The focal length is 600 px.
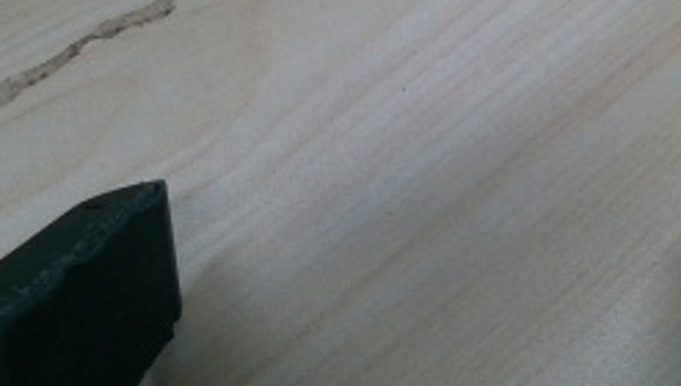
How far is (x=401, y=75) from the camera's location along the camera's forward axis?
0.116m

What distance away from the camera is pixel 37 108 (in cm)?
12.2

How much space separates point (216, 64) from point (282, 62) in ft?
0.043

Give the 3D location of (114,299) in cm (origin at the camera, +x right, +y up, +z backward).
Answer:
(-2.6, -1.2, -7.4)

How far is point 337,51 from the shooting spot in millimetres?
120

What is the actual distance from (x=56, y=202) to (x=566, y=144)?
3.63 inches

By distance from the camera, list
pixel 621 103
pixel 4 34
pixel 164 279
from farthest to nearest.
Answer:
pixel 4 34 > pixel 621 103 > pixel 164 279

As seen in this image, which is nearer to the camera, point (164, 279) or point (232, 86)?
point (164, 279)

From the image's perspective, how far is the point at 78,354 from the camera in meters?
0.068

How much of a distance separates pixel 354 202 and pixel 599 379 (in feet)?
0.161

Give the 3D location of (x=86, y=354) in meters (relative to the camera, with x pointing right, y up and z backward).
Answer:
(-0.027, -0.017, -0.069)

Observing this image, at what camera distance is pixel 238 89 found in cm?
11.9

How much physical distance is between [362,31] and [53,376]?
0.083 metres

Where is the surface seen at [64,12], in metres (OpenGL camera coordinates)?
(-0.057, 0.038, -0.131)

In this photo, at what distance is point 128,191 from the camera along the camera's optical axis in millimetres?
83

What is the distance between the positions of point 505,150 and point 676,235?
33 mm

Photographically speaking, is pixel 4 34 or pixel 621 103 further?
pixel 4 34

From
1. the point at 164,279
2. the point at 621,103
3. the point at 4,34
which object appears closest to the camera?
the point at 164,279

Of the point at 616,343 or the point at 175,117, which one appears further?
the point at 175,117

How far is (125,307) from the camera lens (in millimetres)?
76

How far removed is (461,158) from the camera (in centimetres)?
10.7

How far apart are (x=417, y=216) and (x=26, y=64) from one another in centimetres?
8.5

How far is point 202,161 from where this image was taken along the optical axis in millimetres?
113
